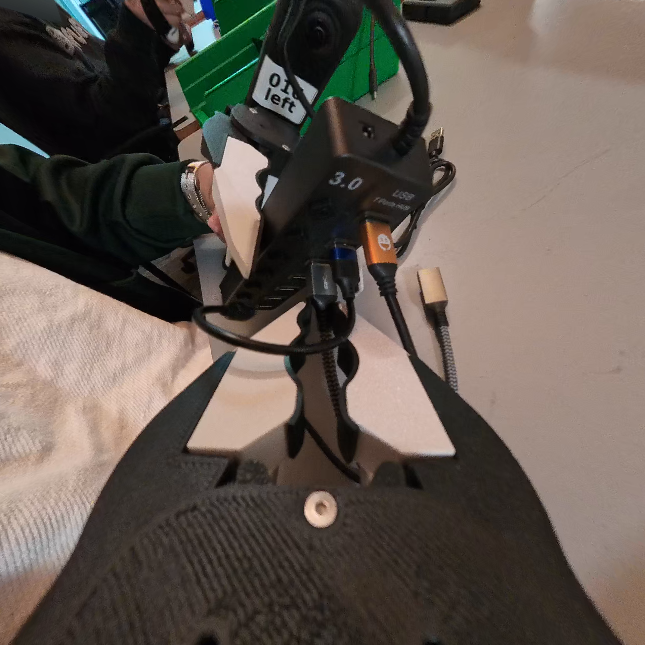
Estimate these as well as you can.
Query: Depth of the spot at pixel (x=301, y=17) from the viewer in centimetres? Digits only.
Result: 15
Query: From where this photo was taken, how far away is the spot at pixel (x=138, y=465) in centimetres? Digits only.
Result: 6
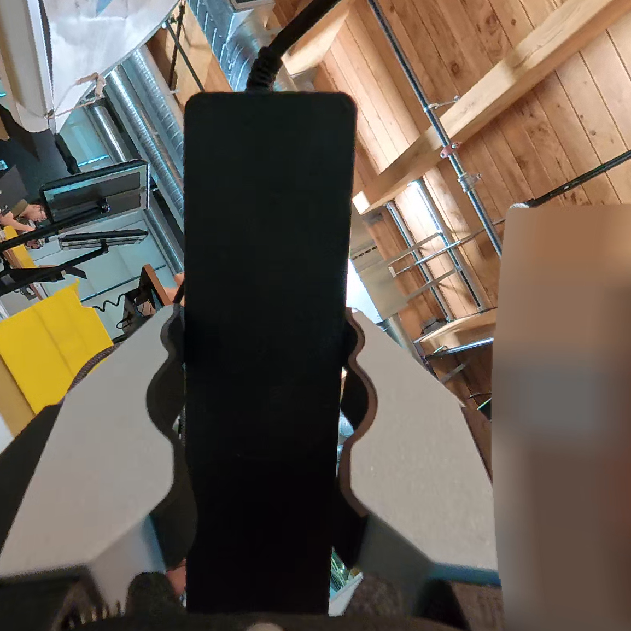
Query: Depth of the spot at pixel (x=352, y=567) from the viewer in centimetres? Digits only.
Result: 8
Query: From where this photo was taken, how far away is the spot at pixel (x=199, y=42) in centimetres? Digits only.
Result: 473
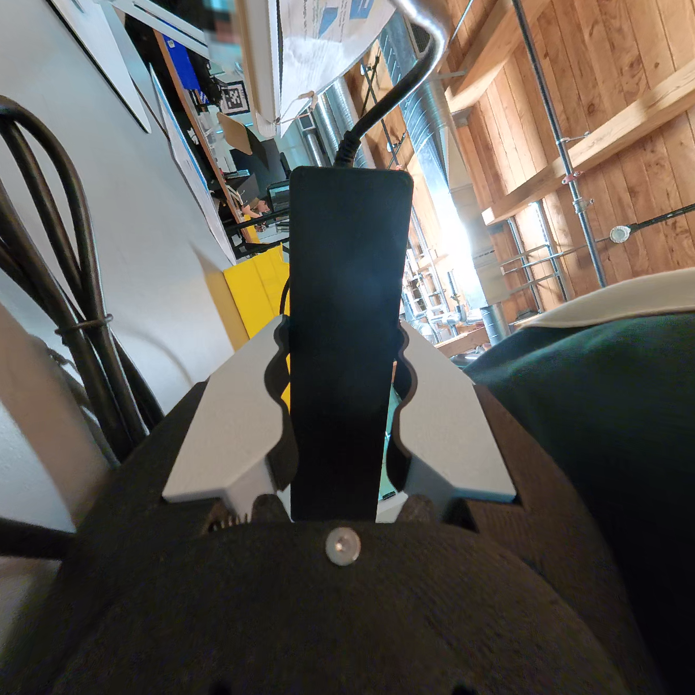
Query: Depth of the spot at pixel (x=625, y=47) from the viewer in centimetres? Digits only.
Result: 192
Query: From where this photo was taken, how far away is the spot at pixel (x=72, y=388) in centimetres? Digits only.
Result: 9
